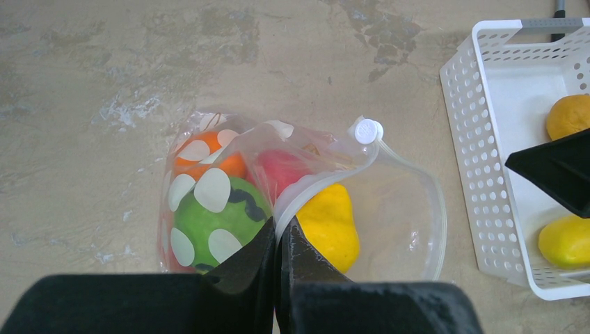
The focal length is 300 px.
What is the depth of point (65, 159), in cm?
33.0
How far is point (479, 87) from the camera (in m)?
0.324
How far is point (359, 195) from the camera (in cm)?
36.2
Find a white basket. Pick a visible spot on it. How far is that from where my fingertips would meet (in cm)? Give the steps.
Where the fingertips would meet: at (283, 218), depth ≈ 14.8 cm
White basket: at (504, 79), depth ≈ 41.4 cm
Ahead = object depth - fingertip depth = 41.4 - 14.8 = 26.6 cm
Right of the fingertips ≈ 29.6 cm
Down from the fingertips ≈ -15.0 cm
Straight-line distance = √(ahead² + right² + down²) = √(26.6² + 29.6² + (-15.0)²) = 42.5 cm
